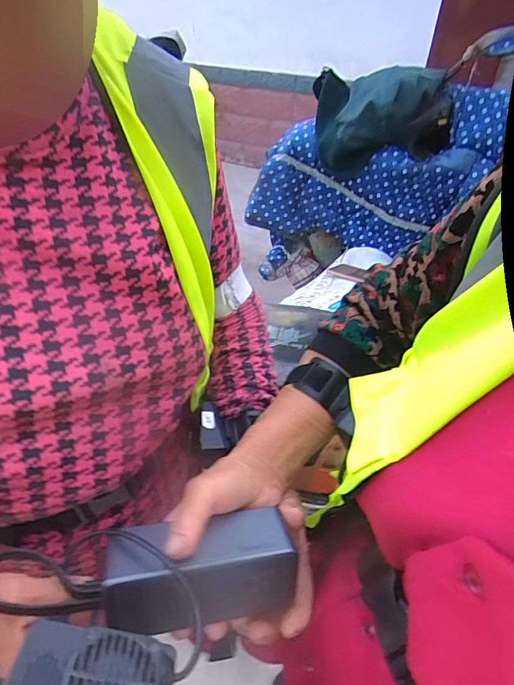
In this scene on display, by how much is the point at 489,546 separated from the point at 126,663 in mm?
173

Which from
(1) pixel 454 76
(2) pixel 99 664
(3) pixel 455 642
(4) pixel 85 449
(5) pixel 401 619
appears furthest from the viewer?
(1) pixel 454 76

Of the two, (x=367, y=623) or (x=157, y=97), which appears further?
(x=157, y=97)

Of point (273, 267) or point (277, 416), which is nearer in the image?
point (277, 416)

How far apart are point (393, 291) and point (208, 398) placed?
23.4cm

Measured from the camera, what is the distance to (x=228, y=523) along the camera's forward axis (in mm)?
310

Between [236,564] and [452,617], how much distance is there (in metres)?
0.143

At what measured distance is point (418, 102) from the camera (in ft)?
4.236

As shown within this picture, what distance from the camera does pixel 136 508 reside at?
450 millimetres

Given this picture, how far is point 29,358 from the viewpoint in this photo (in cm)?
31.0

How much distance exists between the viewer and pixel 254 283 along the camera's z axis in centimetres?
259.6

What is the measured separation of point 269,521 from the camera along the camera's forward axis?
31.7 cm

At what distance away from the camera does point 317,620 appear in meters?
0.303

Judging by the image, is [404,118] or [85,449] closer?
[85,449]

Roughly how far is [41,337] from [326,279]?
3.048ft

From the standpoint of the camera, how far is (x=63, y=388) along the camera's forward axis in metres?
0.319

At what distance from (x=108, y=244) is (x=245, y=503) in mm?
227

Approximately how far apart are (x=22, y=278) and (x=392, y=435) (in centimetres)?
27.7

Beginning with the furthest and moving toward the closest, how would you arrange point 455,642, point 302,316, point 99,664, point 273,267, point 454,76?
1. point 273,267
2. point 454,76
3. point 302,316
4. point 99,664
5. point 455,642

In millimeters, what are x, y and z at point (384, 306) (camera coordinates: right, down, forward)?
(110, -31, 370)

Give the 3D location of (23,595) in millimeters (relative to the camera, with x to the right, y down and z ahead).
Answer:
(-155, 169, 284)

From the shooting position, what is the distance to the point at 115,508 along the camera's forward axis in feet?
1.406

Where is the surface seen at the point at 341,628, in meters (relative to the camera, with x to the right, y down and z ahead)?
(0.058, 0.195, 0.291)
